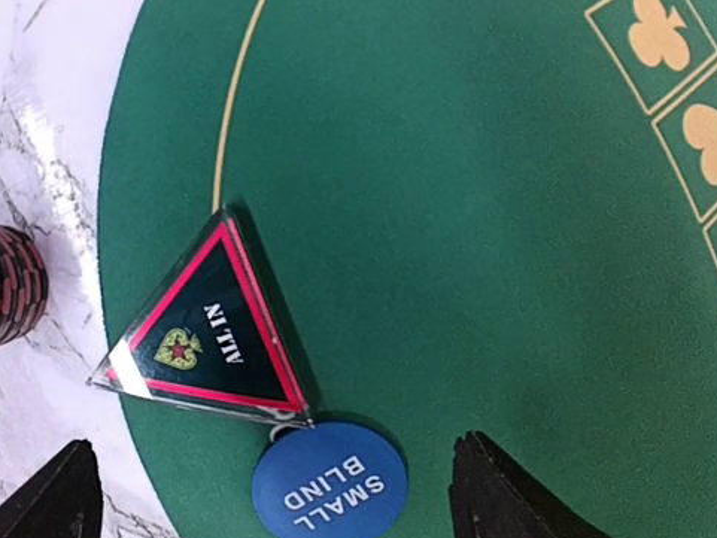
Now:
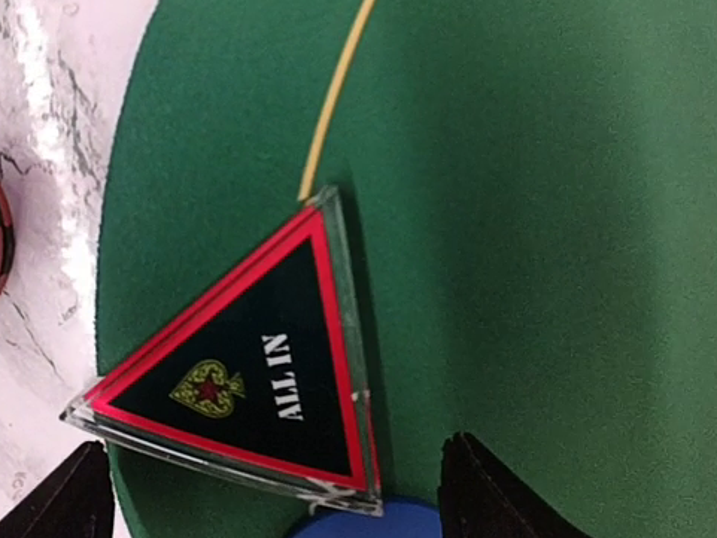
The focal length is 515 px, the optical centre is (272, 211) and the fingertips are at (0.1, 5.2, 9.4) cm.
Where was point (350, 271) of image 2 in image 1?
[250, 256]
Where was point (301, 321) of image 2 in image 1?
[227, 293]
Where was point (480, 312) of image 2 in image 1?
[354, 271]
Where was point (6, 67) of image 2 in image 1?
[26, 171]
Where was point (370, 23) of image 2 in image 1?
[237, 98]
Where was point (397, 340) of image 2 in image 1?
[299, 299]
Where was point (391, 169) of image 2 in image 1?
[266, 187]
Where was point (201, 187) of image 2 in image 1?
[153, 222]
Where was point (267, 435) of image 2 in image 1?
[222, 377]
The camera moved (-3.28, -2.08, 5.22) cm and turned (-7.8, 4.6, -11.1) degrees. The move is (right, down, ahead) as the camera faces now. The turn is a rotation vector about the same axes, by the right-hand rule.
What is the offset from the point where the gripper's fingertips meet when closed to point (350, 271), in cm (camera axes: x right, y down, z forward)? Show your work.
Same point in image 1: (250, 256)
Lens distortion: small
With the camera's turn undone = (250, 256) rotated by (7.8, -4.6, 11.1) degrees = (207, 177)
Shift in x = 207 - 350 = -143 px
Pixels from centre = 207 - 272 = -65 px
Depth = (focal length × move right - pixels from centre × move ahead) / shift = (515 × (-3.28) - (-65) × 5.22) / (-143) = (-1689.2 - (-339.3)) / (-143) = -1349.9 / (-143) = 9.4 cm
Right of the camera = (x - centre x) × depth / focal length = (350 - 272) × 9.4 / 515 = 1.4 cm
Down from the camera = (y - centre y) × depth / focal length = (271 - 211) × 9.4 / 515 = 1.1 cm
Offset = (right, down, depth) - fingertips = (1.4, 1.1, 9.4) - (0.1, 5.2, 9.4) = (1.3, -4.1, 0.0) cm
Would closing now pinch that exact spot? no
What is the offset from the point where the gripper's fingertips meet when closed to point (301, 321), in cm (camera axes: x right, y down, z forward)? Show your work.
Same point in image 1: (227, 293)
Lens distortion: small
With the camera's turn undone = (227, 293) rotated by (7.8, -4.6, 11.1) degrees = (178, 209)
Shift in x = 178 - 301 = -123 px
Pixels from centre = 178 - 272 = -94 px
Depth = (focal length × move right - pixels from centre × move ahead) / shift = (515 × (-3.28) - (-94) × 5.22) / (-123) = (-1689.2 - (-490.68)) / (-123) = -1198.52 / (-123) = 9.7 cm
Right of the camera = (x - centre x) × depth / focal length = (301 - 272) × 9.7 / 515 = 0.5 cm
Down from the camera = (y - centre y) × depth / focal length = (321 - 211) × 9.7 / 515 = 2.1 cm
Offset = (right, down, depth) - fingertips = (0.5, 2.1, 9.7) - (0.1, 5.2, 9.4) = (0.4, -3.1, 0.3) cm
Would closing now pinch that exact spot? no
